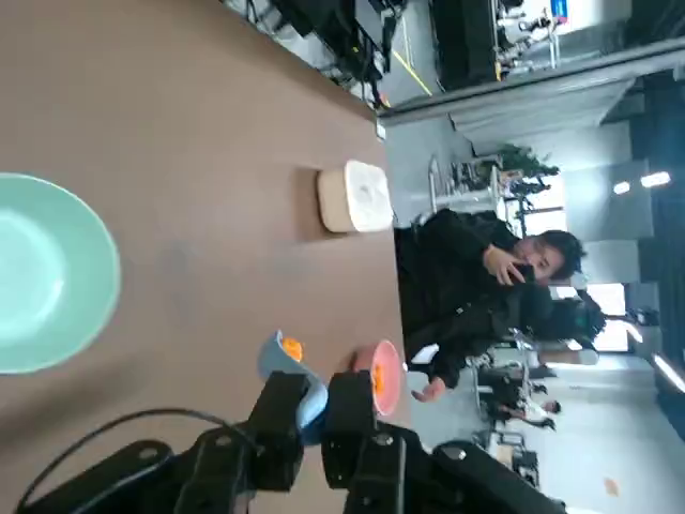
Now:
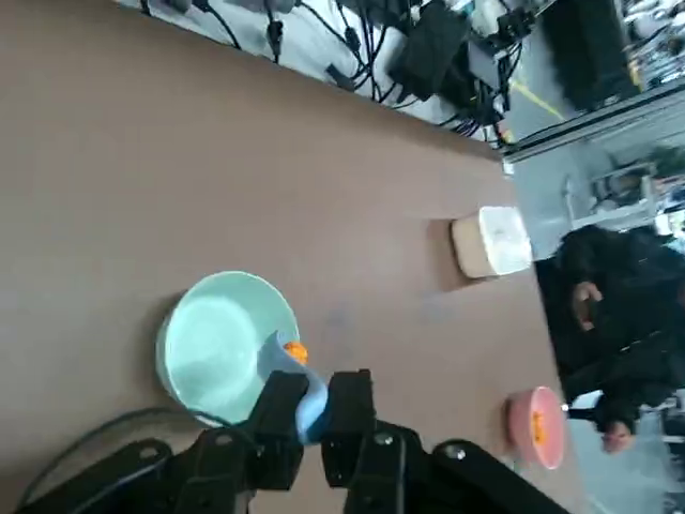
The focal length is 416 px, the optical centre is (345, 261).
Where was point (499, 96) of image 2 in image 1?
[380, 56]
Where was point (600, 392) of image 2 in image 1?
[436, 347]
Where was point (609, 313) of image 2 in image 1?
[451, 276]
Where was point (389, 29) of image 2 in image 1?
out of view
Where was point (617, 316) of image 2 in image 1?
[456, 284]
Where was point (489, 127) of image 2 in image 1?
[368, 86]
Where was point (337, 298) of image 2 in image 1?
[179, 233]
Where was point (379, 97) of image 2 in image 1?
[254, 18]
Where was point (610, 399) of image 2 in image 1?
[443, 355]
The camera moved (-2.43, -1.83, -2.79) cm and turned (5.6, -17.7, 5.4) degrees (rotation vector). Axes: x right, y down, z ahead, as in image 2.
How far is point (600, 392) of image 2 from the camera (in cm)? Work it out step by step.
In image 1: (436, 347)
Lens distortion: small
With the camera's turn undone = (436, 347) rotated by (-5.6, 17.7, -5.4) degrees = (602, 388)
Parallax in y = 388 - 392 = -4 px, too small to triangulate
Depth by eye ≈ 150.6 cm
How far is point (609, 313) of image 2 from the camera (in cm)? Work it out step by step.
In image 1: (451, 276)
Lens distortion: small
With the camera's turn undone = (451, 276) rotated by (-5.6, 17.7, -5.4) degrees = (610, 304)
Parallax in y = 304 - 313 = -9 px, too small to triangulate
Depth by eye ≈ 140.6 cm
